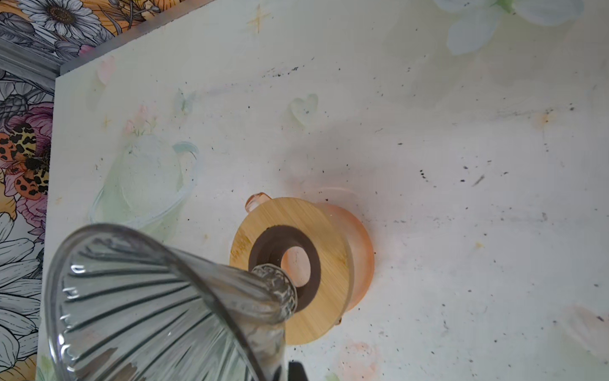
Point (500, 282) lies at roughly 9.3 inches from the camera.
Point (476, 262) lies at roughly 9.6 inches from the camera.
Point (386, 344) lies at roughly 10.3 inches from the camera.
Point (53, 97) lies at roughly 24.9 inches from the camera.
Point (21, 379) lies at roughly 20.5 inches from the camera.
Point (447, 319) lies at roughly 9.7 inches from the camera.
